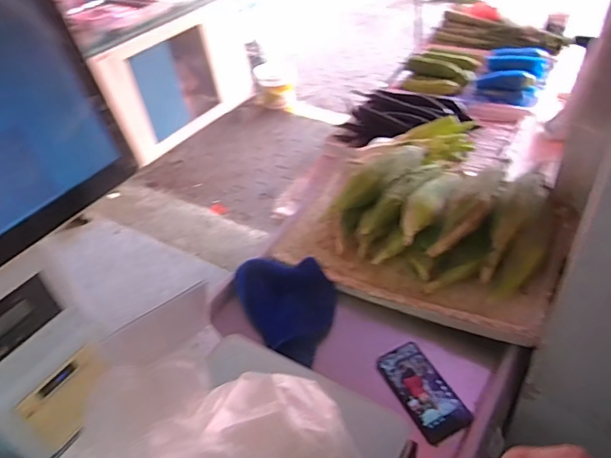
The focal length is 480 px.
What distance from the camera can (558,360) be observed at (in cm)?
60.9

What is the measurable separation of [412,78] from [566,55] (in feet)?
2.048

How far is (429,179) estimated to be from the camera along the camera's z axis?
96.4 centimetres

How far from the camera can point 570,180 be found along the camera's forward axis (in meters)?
0.878

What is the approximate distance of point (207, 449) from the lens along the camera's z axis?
0.307 meters

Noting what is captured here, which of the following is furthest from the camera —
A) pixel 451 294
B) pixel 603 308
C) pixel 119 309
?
pixel 119 309

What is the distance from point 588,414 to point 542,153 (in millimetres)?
1217

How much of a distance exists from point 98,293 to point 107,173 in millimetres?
1806

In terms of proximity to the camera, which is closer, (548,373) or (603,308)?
(603,308)

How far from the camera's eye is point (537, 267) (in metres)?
0.850

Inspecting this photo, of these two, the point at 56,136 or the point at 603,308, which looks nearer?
the point at 56,136

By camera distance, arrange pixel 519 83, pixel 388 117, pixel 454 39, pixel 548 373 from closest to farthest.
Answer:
pixel 548 373 < pixel 388 117 < pixel 519 83 < pixel 454 39

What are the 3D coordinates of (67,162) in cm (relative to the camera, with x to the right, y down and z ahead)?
(-22.3, -6.2, 46.6)

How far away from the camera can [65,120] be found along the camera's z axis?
17.96 inches

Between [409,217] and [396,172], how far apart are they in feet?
0.424

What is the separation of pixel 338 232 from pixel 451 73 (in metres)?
1.232

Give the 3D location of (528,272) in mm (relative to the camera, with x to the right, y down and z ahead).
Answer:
(393, 77, 835)

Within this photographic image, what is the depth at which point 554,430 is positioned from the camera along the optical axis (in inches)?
26.77

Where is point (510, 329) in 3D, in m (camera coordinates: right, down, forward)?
(0.329, 0.161, 0.762)

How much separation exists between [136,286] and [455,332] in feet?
5.747

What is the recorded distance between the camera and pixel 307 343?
2.754ft

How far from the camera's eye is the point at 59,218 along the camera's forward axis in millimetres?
481

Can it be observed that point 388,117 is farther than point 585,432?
Yes
